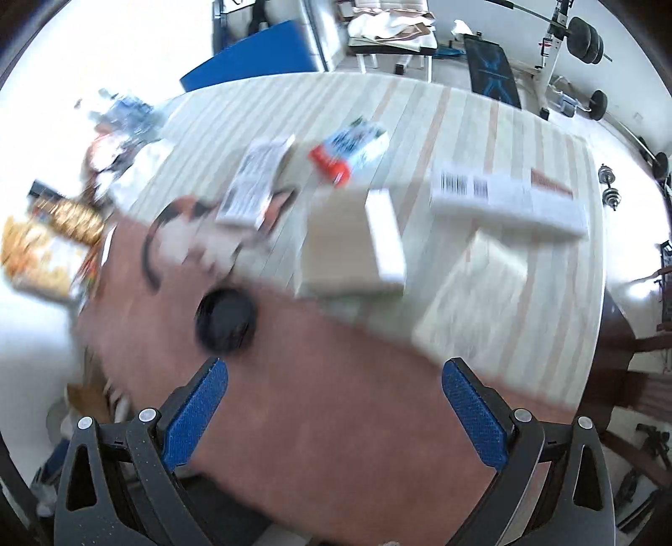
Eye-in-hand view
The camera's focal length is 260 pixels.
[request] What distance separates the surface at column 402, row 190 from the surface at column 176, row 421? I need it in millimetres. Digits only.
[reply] 331
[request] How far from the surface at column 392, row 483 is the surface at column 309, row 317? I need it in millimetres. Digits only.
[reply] 223
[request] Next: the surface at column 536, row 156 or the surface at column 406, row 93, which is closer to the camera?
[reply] surface at column 536, row 156
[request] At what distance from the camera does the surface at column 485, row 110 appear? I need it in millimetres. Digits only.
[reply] 309
